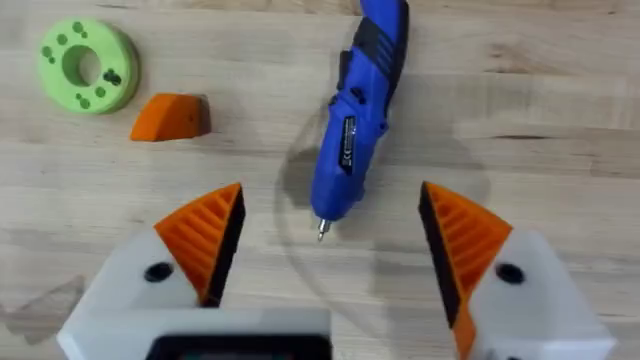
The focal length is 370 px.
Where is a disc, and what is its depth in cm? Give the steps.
Location: (88, 65)
Endpoints: (37, 66), (139, 66)
Size in pixels = 139 - 37 = 102 px
Actual size ≈ 9.2 cm
Distance from the camera = focal length · actual size / size in pixels = 370 · 9.2 / 102 = 33.4 cm
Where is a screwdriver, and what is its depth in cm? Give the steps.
Location: (355, 120)
Endpoints: (328, 111), (386, 125)
Size in pixels = √((386 - 328)² + (125 - 111)²) = 60 px
Actual size ≈ 5.2 cm
Distance from the camera = focal length · actual size / size in pixels = 370 · 5.2 / 60 = 32.1 cm
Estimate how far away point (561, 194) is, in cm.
35.0
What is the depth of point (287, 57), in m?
0.346
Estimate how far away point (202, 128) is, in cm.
36.0
